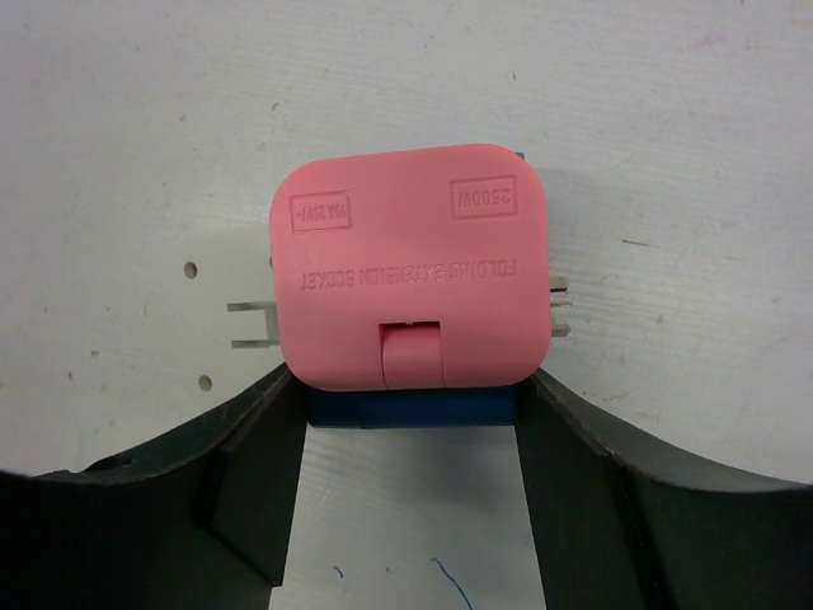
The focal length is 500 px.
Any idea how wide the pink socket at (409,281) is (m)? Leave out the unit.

0.062

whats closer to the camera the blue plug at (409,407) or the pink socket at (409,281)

pink socket

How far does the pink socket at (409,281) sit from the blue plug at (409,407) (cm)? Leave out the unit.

3.9

